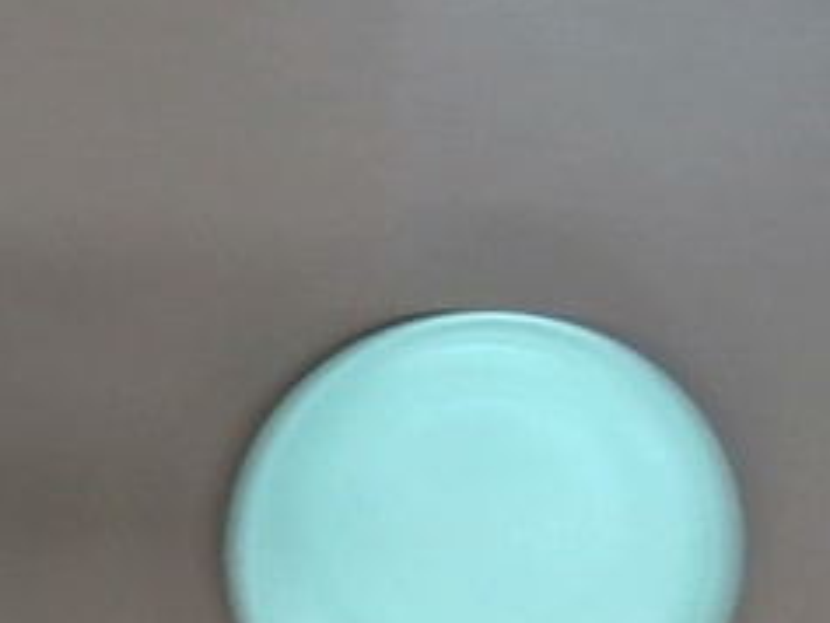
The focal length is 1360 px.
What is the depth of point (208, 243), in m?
0.546
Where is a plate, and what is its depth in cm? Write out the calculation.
Pixel: (488, 512)
Edge pixels: (229, 547), (740, 547)
Size in the image = 740 - 229 = 511 px
Real size: about 20.6 cm
Distance = focal length * real size / size in the image = 1360 * 20.6 / 511 = 54.8 cm
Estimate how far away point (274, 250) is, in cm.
54.6
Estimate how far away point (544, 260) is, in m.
0.547
